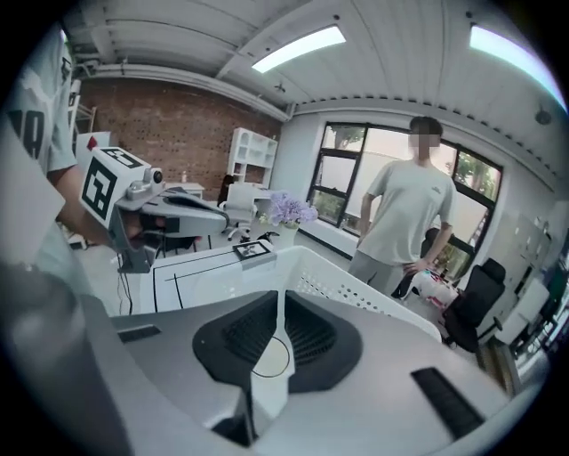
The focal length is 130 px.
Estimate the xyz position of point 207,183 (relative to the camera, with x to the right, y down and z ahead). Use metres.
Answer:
(-1.600, -0.878, 2.510)

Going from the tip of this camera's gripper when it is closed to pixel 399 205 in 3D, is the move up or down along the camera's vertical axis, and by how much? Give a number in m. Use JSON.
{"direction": "up", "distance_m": 0.178}

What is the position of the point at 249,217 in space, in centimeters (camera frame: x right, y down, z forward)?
(-59.1, -14.1, 221.9)

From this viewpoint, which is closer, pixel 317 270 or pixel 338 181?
pixel 317 270

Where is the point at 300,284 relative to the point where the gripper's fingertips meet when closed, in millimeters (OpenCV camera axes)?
(51, 102, 232)

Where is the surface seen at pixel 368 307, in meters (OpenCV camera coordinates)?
(0.172, 0.167, 0.223)

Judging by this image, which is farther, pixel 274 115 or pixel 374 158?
pixel 274 115

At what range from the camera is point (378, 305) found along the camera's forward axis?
21.0cm

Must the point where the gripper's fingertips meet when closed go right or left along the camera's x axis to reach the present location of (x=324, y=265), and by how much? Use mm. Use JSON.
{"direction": "right", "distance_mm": 98}

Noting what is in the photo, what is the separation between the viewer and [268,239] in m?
1.676

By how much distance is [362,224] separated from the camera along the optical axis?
3.032 feet

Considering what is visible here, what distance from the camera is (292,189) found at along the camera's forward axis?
3.126m

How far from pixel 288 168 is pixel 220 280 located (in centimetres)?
326.6

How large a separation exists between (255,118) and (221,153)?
112.9 cm

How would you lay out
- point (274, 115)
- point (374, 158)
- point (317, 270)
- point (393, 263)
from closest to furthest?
point (317, 270), point (393, 263), point (374, 158), point (274, 115)

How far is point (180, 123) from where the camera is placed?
165.0 cm

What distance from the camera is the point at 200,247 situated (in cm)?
181.1

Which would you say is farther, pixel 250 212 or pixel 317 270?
pixel 250 212

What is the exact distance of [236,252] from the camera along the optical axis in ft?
1.937

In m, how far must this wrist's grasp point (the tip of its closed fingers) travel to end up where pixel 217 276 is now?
0.133

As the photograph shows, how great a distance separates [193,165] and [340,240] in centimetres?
319.4

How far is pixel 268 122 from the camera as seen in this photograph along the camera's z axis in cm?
275.6

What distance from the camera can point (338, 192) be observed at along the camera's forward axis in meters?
2.708

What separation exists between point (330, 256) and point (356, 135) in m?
2.468

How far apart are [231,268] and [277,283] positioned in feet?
0.460

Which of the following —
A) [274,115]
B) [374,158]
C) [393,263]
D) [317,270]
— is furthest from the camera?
[274,115]

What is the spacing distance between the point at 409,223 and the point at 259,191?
2.615m
